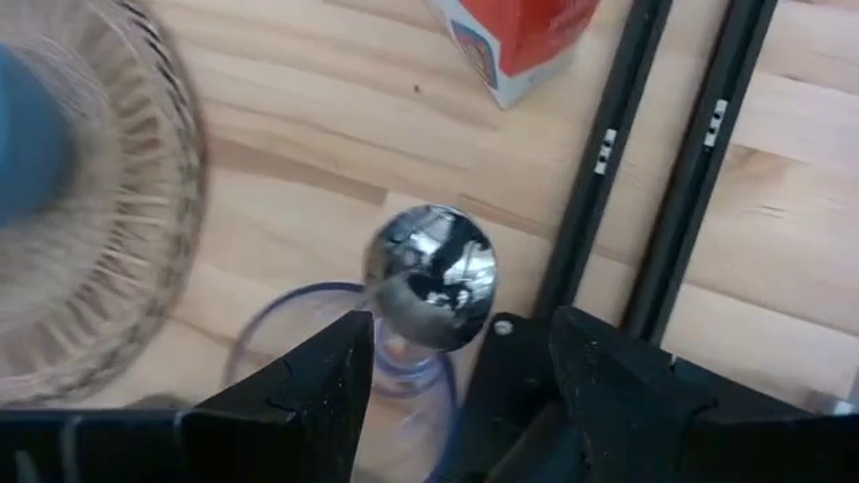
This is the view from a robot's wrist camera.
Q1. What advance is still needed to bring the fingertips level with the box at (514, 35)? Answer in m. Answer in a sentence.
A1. The axial distance from the jaws to the box at (514, 35) is 0.131 metres.

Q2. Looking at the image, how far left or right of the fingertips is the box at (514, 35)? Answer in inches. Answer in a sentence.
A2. Centering the tool tip on the box at (514, 35) calls for a sideways translation of 1.2 inches to the right.

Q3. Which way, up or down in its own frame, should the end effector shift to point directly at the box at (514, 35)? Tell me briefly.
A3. It's up in the gripper's frame.

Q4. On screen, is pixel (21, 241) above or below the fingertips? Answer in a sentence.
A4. Pixel (21, 241) appears above the fingertips in the photo.

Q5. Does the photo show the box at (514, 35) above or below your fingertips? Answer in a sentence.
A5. In the photo, the box at (514, 35) is above the fingertips.

